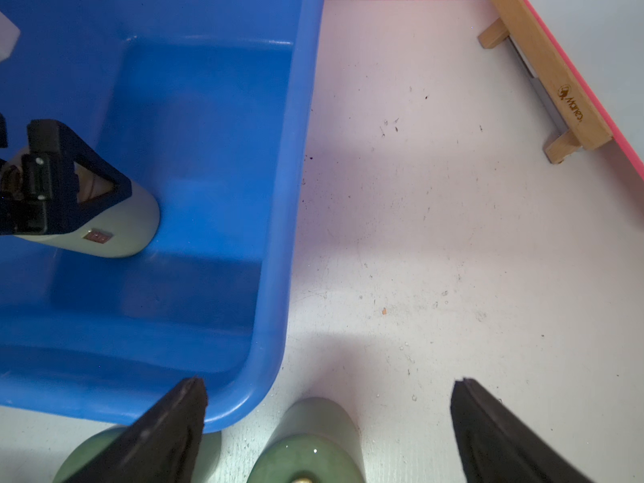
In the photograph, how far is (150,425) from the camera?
73mm

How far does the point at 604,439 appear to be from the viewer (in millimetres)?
232

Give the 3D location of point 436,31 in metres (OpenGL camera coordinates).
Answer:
(0.149, 0.254, -0.343)

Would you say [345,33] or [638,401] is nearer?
[638,401]

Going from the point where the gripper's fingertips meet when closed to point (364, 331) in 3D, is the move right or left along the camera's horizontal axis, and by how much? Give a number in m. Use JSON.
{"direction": "right", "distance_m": 0.038}

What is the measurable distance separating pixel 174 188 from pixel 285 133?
19.9 centimetres

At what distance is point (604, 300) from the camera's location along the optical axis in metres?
0.26

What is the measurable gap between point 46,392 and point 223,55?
1.185ft

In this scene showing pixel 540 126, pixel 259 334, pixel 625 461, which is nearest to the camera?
pixel 259 334

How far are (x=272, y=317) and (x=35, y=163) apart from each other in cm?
18.1

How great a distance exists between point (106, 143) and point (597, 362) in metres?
0.57

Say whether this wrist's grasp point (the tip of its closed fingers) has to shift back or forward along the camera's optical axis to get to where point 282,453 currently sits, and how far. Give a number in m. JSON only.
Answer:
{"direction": "forward", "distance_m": 0.076}

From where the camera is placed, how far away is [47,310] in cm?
29.2

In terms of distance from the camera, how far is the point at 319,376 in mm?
261

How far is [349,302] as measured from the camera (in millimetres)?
275

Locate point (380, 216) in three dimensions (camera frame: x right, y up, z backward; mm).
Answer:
(65, 26, -293)

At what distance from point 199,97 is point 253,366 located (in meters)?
0.32

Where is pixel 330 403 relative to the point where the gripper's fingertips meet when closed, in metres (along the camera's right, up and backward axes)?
(0.003, -0.086, -0.151)

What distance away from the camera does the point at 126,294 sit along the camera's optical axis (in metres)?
0.29

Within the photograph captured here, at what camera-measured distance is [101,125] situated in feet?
1.12

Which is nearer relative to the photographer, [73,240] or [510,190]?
[73,240]

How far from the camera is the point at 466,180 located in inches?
11.63

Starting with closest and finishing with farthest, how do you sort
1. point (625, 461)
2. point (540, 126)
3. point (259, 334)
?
1. point (259, 334)
2. point (625, 461)
3. point (540, 126)

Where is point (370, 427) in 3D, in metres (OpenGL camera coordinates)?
(0.045, -0.160, -0.248)

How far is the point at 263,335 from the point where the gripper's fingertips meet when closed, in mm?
67

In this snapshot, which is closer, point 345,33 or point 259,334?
point 259,334

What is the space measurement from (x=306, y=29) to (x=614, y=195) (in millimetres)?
353
